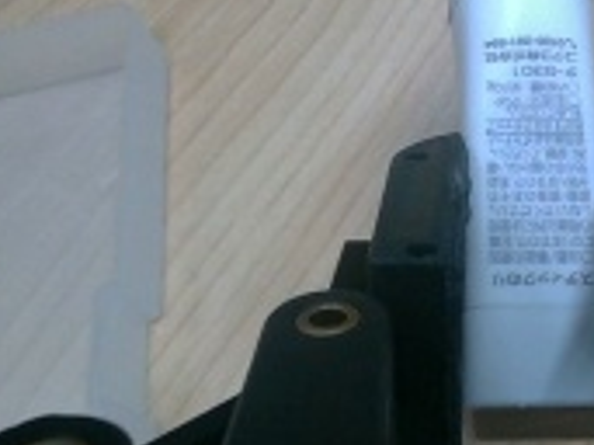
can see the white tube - Yep.
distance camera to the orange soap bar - Not visible.
